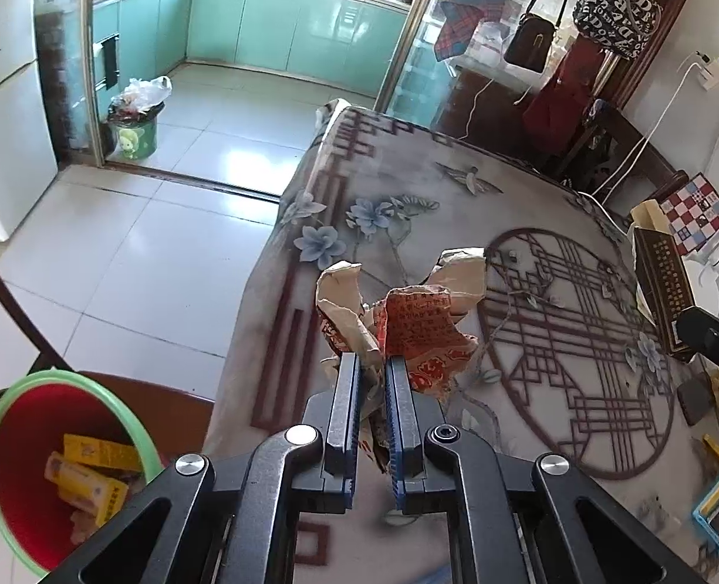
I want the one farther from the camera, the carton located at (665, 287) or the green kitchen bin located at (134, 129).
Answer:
green kitchen bin
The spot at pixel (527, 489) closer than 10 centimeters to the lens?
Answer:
yes
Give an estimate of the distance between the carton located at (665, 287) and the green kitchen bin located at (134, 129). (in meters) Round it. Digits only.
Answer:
1.79
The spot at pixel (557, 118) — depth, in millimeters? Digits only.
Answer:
990
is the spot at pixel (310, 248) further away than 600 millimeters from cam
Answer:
no
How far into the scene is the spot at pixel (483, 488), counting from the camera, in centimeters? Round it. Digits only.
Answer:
6
